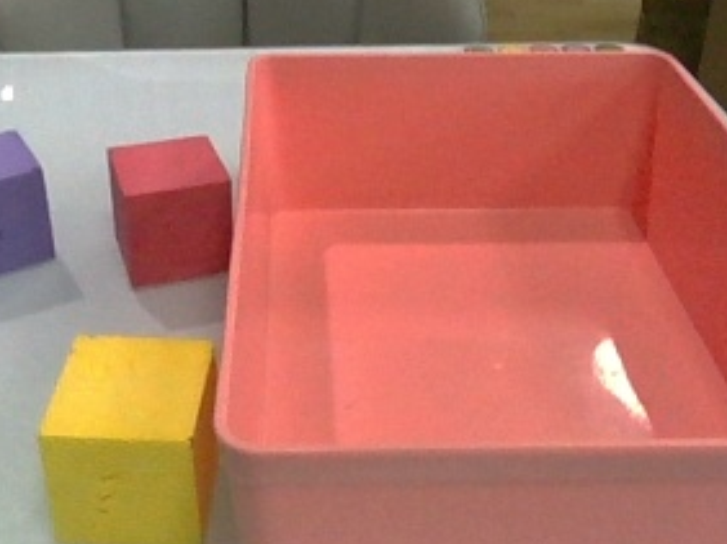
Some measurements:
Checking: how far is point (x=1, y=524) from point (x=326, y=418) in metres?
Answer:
0.151 meters
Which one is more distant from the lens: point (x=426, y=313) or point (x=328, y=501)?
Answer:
Point (x=426, y=313)
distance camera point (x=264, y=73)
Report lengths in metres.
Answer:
0.584 meters
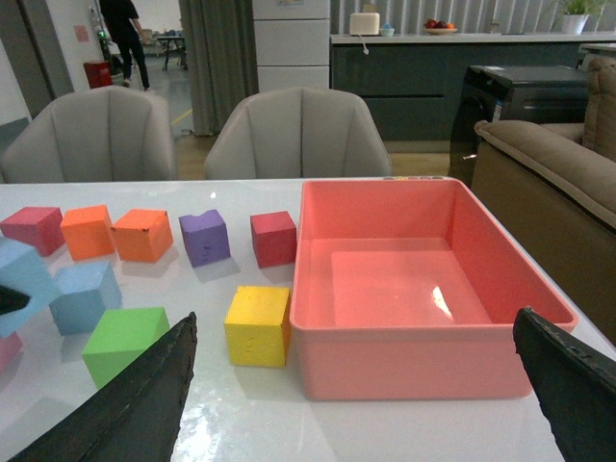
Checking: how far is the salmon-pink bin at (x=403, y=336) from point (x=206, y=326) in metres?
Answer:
0.256 meters
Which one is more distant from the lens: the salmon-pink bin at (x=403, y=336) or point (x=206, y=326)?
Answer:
Point (x=206, y=326)
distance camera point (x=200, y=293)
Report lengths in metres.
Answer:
0.529 meters
